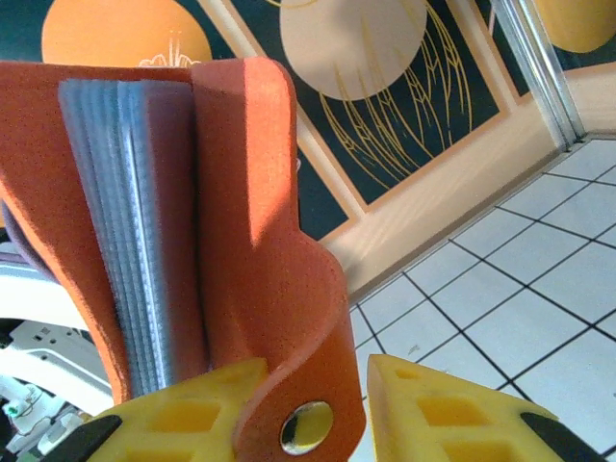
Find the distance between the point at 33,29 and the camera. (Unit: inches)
23 in.
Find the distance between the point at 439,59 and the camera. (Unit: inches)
27 in.
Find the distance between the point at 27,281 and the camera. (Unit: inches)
13 in.
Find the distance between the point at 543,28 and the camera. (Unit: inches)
25 in.
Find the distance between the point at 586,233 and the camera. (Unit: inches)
19 in.
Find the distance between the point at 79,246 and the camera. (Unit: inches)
3 in.
